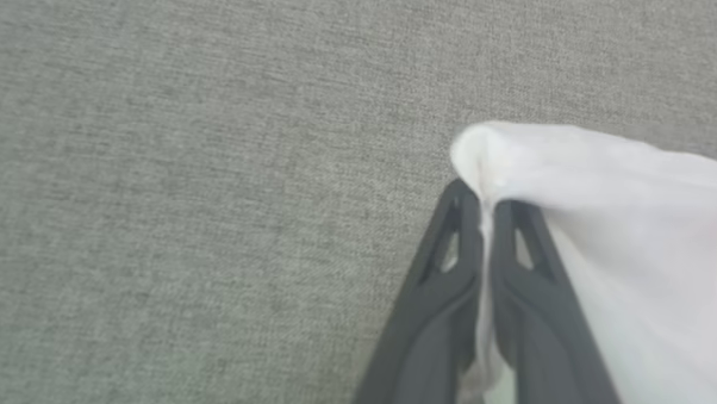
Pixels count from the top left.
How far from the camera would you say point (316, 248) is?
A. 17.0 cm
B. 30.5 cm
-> A
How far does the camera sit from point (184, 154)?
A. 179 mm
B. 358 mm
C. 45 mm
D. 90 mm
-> A
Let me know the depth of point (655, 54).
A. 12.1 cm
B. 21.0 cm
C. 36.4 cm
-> B
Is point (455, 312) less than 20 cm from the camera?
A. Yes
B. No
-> A
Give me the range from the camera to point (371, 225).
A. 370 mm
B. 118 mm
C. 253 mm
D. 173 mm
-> D
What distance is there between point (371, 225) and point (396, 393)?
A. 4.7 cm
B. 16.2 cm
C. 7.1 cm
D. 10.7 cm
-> D
